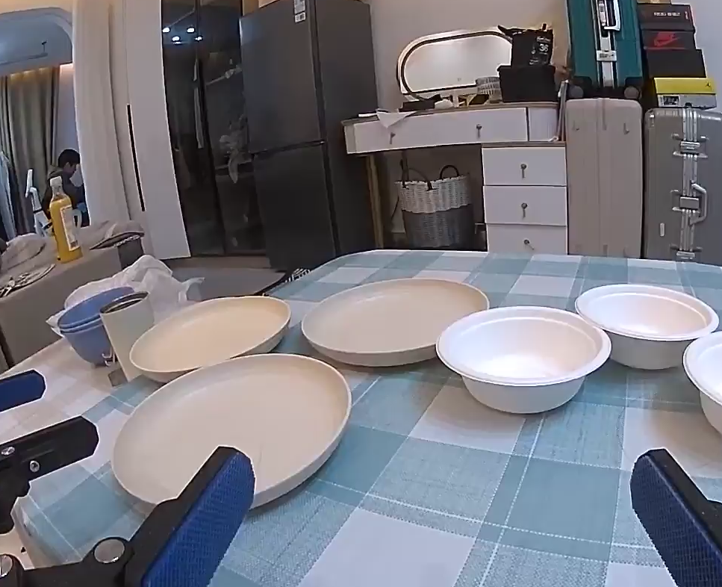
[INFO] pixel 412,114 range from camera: 81 in
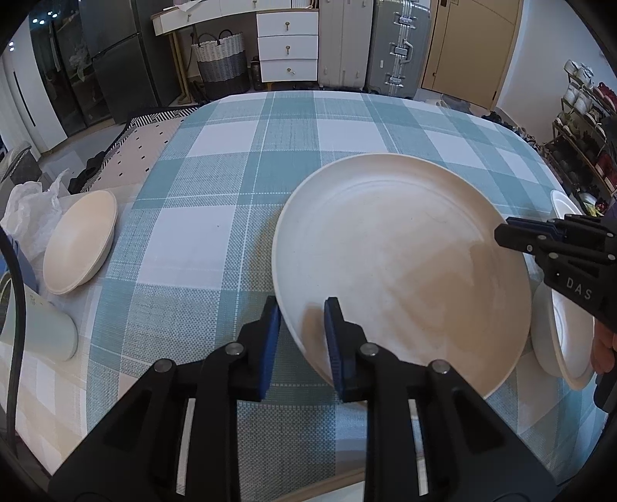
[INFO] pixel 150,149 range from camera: 47 in
